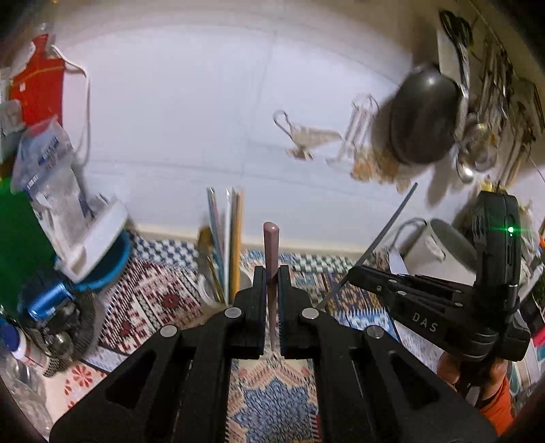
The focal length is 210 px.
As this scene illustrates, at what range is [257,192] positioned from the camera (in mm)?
411

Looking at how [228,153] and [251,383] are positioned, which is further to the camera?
[228,153]

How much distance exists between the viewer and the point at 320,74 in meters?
0.28

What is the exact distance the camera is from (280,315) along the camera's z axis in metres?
0.08

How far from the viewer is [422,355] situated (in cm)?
32.2

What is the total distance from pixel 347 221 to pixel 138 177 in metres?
0.48

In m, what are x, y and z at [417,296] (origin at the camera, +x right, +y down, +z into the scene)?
(0.106, 0.057, 0.120)

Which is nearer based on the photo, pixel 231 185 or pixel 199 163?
pixel 199 163

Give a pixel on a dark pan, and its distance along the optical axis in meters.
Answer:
(422, 119), 0.271 meters

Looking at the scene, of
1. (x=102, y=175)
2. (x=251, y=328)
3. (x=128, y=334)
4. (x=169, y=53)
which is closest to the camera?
(x=251, y=328)

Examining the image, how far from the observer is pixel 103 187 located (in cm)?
34.2

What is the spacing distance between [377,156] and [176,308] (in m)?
0.50

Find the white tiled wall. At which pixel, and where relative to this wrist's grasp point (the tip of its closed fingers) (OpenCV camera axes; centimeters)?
[204, 102], offset (-11.1, -22.7, 16.0)

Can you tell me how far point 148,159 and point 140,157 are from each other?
0.02 m

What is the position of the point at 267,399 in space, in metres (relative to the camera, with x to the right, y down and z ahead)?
(-0.008, 0.284, 0.241)

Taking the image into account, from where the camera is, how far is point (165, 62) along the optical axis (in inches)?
9.17

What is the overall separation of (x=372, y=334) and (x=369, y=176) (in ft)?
1.37

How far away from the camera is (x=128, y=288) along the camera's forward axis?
32.7 cm

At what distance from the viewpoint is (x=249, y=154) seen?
0.36 m

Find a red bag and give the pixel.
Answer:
(37, 88)
